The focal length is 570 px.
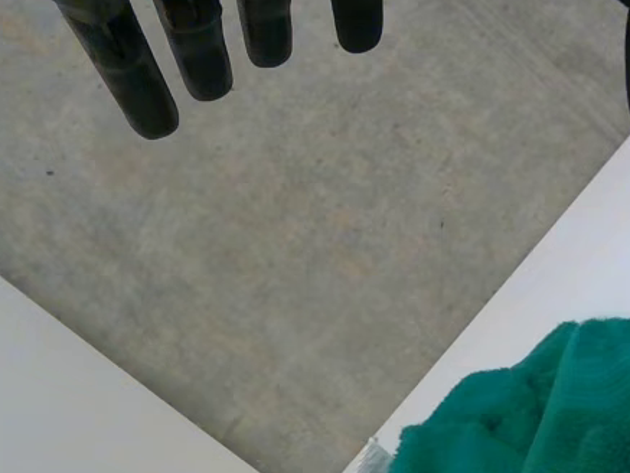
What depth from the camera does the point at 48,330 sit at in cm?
61.9

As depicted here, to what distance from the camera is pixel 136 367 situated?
66.5 cm

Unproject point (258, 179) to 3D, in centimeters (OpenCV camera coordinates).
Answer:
(-6.1, -6.3, 64.2)

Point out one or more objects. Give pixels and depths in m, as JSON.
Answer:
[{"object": "green towel", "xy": [601, 467], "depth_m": 0.228}]

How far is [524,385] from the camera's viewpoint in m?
0.340

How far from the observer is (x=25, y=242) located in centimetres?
65.7

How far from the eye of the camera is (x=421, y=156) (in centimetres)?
63.3

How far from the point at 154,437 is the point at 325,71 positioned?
0.424 meters

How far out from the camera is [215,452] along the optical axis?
2.067 feet

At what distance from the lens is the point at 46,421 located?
498mm

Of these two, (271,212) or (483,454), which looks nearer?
(483,454)

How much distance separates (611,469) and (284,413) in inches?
18.92

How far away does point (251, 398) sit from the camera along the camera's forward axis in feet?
2.174

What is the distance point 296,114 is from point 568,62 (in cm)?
31.3

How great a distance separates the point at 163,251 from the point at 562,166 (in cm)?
46.4

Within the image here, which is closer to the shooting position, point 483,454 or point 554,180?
point 483,454

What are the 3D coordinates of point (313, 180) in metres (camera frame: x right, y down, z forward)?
(0.000, -0.062, 0.640)
